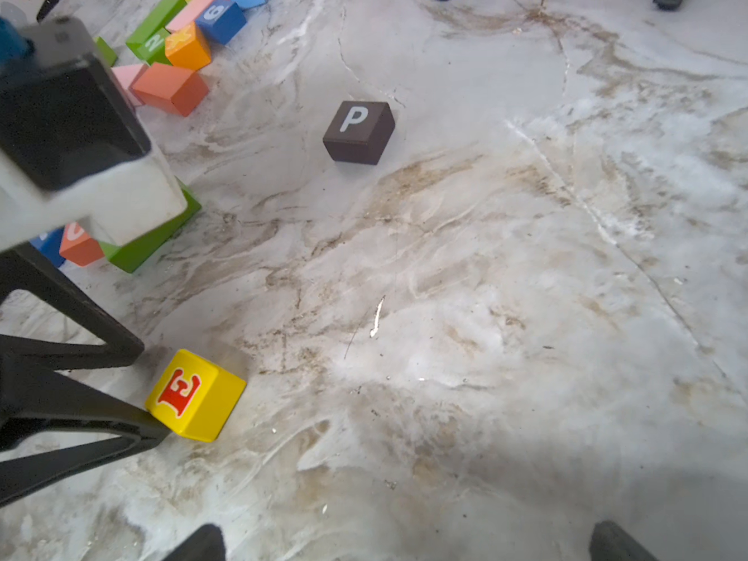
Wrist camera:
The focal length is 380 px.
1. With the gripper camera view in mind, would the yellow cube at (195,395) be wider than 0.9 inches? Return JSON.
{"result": true}
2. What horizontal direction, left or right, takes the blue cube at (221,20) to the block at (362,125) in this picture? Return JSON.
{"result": "right"}
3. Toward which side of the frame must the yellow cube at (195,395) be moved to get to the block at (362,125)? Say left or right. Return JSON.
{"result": "right"}
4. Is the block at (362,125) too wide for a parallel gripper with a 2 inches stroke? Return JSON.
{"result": false}
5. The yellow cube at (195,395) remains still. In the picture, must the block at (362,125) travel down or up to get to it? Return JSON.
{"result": "down"}
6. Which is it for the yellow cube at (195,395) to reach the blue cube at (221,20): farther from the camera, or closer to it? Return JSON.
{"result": "farther"}
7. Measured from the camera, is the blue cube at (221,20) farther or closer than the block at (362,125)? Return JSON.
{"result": "farther"}
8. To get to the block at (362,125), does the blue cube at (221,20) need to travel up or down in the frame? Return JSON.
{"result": "down"}
